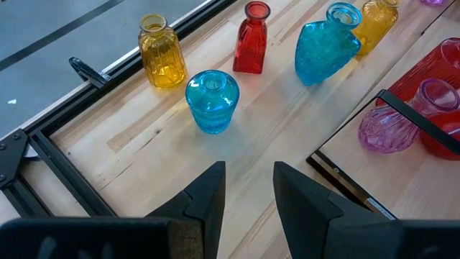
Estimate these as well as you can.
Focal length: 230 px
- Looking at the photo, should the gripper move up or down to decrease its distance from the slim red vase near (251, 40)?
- up
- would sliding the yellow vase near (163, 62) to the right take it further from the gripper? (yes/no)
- no
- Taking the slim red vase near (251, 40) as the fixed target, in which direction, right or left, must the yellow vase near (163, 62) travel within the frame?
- right
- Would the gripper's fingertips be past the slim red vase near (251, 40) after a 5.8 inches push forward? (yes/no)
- no
